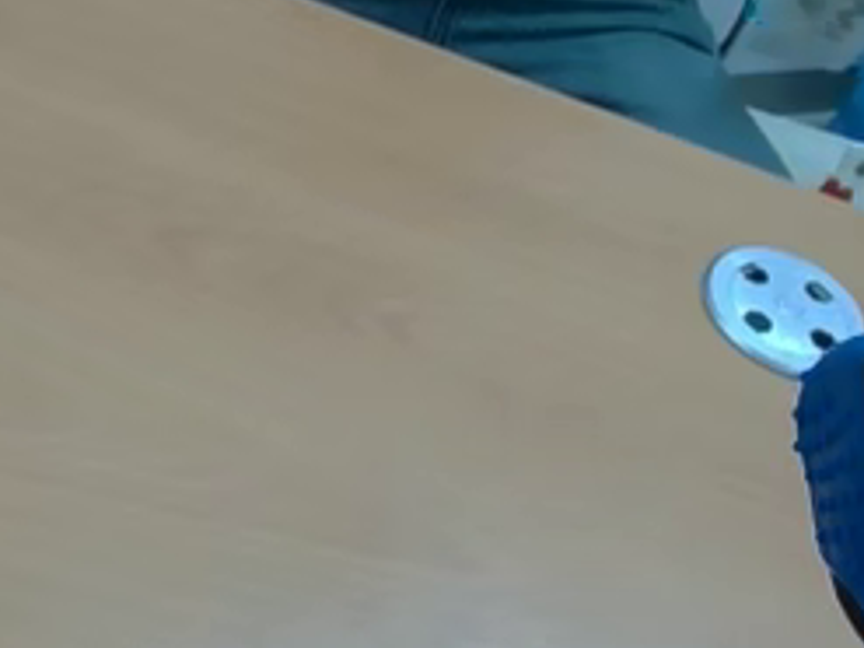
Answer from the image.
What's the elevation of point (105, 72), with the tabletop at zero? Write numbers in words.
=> Zero centimetres.
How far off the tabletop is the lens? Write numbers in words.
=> Thirty-seven centimetres.
